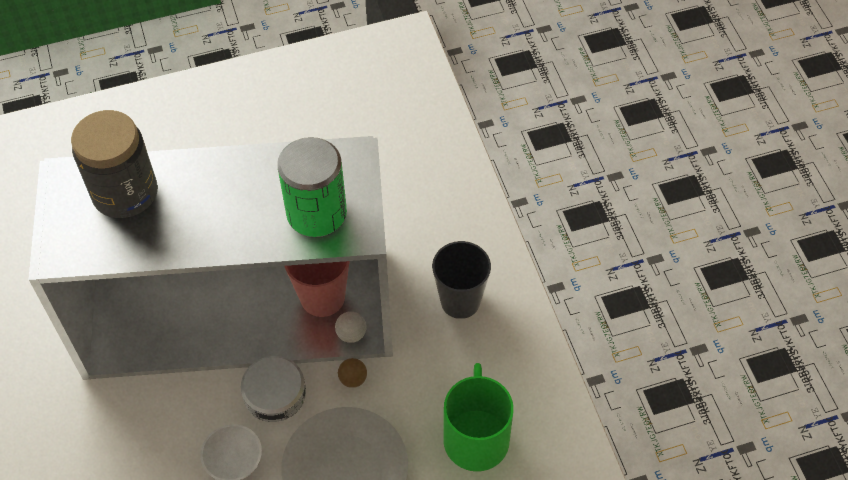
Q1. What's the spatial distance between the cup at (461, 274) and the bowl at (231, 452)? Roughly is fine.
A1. About 0.4 m.

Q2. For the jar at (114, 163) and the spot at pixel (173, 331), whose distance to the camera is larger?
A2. The spot at pixel (173, 331).

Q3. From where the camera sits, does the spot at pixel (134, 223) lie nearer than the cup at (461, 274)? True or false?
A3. True.

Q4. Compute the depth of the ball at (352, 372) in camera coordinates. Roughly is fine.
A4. About 1.7 m.

